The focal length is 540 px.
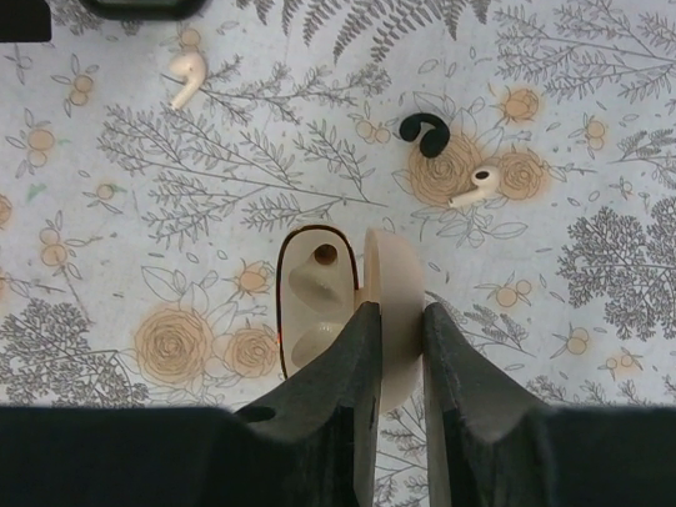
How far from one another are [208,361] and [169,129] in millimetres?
125

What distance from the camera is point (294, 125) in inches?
11.65

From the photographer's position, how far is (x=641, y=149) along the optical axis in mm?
285

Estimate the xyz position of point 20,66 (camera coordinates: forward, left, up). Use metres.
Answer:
(0.304, 0.166, 0.099)

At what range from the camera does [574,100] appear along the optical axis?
288 mm

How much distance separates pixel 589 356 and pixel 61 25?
13.23 inches

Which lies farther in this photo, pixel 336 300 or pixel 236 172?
pixel 236 172

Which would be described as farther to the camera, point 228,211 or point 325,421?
point 228,211

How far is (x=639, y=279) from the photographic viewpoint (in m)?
0.28

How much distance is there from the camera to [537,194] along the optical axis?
0.944ft

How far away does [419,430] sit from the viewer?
0.29 m

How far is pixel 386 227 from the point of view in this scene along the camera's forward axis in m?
0.29

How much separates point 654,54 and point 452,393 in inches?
11.53

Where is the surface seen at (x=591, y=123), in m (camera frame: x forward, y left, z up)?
(0.287, -0.142, 0.073)

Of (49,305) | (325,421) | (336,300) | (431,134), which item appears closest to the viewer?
(325,421)

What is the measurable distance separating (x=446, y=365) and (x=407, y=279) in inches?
1.88

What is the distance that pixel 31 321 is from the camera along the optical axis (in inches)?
11.84

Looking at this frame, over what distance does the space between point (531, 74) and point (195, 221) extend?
7.90 inches

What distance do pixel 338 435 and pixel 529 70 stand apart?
27.9cm

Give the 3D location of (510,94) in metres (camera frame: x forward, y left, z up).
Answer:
(0.290, -0.096, 0.089)

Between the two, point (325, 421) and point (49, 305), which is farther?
point (49, 305)

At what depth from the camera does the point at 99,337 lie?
11.76 inches

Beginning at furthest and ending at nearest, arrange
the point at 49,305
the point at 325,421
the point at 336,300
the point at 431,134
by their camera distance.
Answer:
the point at 49,305, the point at 431,134, the point at 336,300, the point at 325,421
